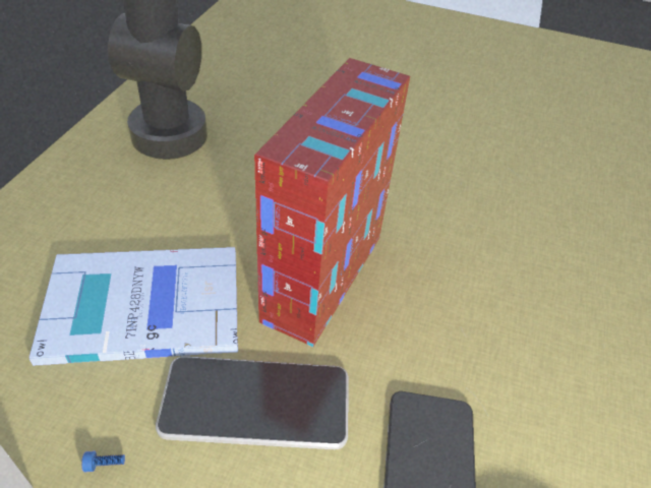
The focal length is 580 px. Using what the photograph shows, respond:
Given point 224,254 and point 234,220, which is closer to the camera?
point 224,254

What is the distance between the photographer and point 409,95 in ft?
2.877

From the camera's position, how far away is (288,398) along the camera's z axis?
505mm

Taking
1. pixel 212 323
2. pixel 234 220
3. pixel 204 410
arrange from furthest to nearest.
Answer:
pixel 234 220 > pixel 212 323 > pixel 204 410

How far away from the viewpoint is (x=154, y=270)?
590 millimetres

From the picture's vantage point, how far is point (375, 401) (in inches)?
20.39

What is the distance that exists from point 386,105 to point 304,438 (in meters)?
0.283

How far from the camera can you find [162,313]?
0.554 m

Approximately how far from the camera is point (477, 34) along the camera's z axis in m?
1.033

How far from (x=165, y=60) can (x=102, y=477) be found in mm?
427

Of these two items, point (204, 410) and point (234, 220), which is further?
point (234, 220)

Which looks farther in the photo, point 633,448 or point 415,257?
point 415,257

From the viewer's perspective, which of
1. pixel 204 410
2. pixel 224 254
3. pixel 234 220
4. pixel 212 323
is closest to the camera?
pixel 204 410

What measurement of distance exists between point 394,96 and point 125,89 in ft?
1.642

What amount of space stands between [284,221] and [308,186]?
0.048 meters

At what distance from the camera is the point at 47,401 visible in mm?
497

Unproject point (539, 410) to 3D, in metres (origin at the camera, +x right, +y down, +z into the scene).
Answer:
(0.193, 0.150, 0.522)

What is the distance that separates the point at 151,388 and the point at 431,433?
9.71 inches

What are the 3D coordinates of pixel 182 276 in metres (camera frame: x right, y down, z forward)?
(-0.145, 0.032, 0.588)

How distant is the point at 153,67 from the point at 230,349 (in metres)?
0.330

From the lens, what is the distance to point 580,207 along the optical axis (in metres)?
0.721

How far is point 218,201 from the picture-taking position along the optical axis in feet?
2.247

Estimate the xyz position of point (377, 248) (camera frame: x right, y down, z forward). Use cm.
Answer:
(5.9, 0.5, 64.9)
